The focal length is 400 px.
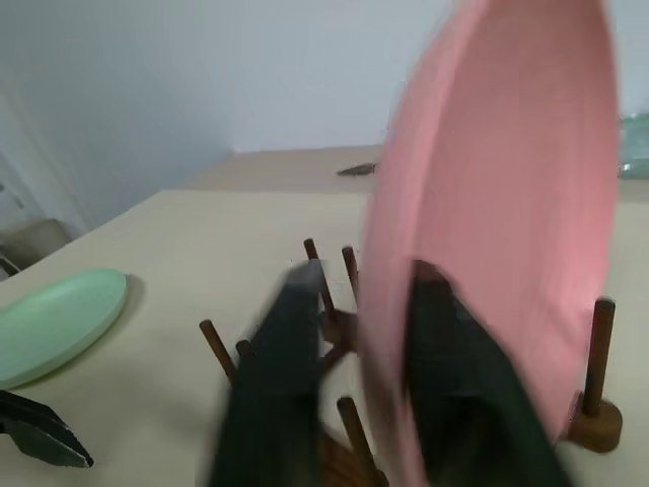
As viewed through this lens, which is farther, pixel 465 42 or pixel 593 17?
pixel 593 17

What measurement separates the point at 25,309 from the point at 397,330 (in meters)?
0.574

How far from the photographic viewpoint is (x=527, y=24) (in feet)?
0.444

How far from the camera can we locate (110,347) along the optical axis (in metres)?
0.397

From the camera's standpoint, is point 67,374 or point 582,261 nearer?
point 582,261

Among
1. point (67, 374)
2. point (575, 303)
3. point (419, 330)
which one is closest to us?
point (419, 330)

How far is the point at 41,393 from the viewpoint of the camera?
36.6 cm

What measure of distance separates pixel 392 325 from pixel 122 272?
1.792 ft

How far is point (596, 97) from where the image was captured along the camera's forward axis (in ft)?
0.570

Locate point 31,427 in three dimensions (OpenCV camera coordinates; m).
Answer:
(-0.137, 0.088, 0.189)

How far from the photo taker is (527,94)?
0.504ft

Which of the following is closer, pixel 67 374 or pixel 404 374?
pixel 404 374

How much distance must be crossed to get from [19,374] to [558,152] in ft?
1.484

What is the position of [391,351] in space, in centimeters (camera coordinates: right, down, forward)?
(1.3, 2.0, 7.3)

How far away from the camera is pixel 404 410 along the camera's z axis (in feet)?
0.242

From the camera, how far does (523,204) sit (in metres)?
0.175

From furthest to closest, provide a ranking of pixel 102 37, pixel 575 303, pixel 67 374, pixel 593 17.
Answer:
pixel 102 37 → pixel 67 374 → pixel 575 303 → pixel 593 17

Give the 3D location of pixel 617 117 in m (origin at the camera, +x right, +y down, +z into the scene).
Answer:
(0.138, -0.058, 0.183)

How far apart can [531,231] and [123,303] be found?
428 millimetres

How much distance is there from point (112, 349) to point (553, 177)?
0.401 m

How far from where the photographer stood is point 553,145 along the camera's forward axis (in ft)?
0.587

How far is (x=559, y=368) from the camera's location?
18.5cm

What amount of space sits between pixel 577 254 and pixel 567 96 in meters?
0.080
